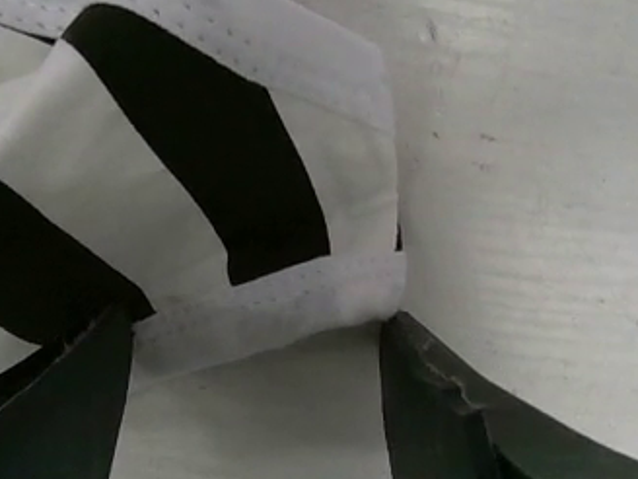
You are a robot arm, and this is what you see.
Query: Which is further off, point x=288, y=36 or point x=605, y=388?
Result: point x=605, y=388
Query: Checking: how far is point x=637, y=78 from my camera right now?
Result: around 14 centimetres
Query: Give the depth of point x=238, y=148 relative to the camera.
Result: around 13 centimetres
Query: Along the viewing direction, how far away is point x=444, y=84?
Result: around 14 centimetres
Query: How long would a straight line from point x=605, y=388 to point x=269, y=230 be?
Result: around 7 centimetres
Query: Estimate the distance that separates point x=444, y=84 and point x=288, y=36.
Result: around 3 centimetres
